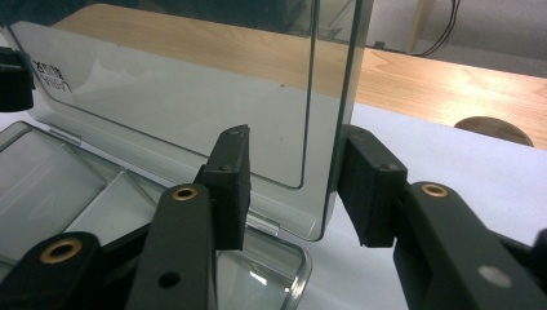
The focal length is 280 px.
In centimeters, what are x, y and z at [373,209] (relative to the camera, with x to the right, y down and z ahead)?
(2.9, 1.5, 8.0)

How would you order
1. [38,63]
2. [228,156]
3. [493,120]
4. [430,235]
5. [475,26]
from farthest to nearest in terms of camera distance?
1. [475,26]
2. [493,120]
3. [38,63]
4. [228,156]
5. [430,235]

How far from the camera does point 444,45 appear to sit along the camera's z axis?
124.9 centimetres

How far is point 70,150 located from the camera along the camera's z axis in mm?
157

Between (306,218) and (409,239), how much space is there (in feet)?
0.147

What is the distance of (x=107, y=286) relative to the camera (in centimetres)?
6.1

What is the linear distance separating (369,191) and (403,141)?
4.40 inches

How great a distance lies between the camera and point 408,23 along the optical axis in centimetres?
144.7

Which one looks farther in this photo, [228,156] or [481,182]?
[481,182]

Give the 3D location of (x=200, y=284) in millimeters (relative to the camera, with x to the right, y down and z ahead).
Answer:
(-12, 22, 48)

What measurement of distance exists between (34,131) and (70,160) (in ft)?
0.138

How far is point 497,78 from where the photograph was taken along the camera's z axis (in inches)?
8.95

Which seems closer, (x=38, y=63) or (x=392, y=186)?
(x=392, y=186)

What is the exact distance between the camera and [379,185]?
0.253 feet

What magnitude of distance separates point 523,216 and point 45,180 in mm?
249

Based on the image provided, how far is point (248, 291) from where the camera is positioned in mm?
134

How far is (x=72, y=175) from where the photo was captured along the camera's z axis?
0.162 meters
